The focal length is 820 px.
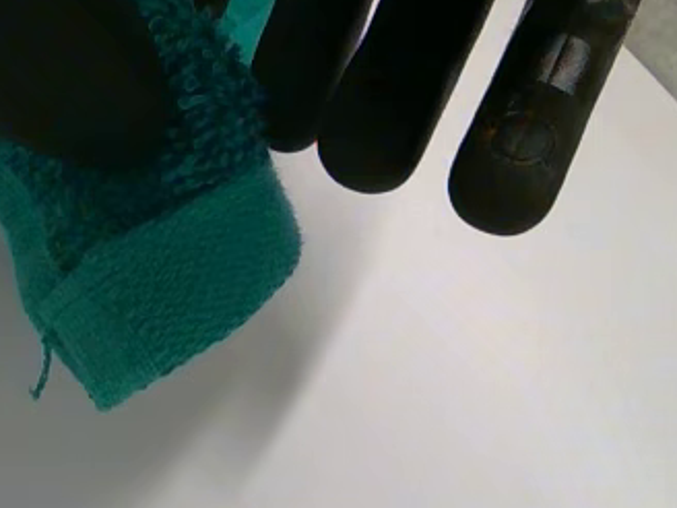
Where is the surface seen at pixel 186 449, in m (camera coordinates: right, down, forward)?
(-0.041, 0.053, 0.220)

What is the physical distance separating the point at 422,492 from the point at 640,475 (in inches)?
4.13

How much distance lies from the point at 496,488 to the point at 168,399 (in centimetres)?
11.2

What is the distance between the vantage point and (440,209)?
352mm

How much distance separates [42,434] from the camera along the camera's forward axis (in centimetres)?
20.0

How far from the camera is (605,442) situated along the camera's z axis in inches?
12.43

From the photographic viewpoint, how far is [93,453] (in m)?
0.20

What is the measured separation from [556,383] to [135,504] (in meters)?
0.18

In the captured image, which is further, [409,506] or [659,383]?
[659,383]

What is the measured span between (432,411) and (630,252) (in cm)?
19.4

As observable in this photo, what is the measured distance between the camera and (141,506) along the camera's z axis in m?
0.20

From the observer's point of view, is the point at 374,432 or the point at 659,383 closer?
the point at 374,432

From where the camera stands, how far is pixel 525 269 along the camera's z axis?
36.1 centimetres

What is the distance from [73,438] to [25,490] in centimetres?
1.8

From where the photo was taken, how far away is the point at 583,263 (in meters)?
0.39

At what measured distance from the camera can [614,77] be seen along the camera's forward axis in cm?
57.4

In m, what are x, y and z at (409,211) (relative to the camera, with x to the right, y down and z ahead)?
(0.029, -0.018, 0.339)

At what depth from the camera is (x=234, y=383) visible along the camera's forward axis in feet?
0.79

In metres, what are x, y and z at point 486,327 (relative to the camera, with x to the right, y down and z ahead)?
(0.056, 0.028, 0.322)

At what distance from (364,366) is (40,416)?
112mm
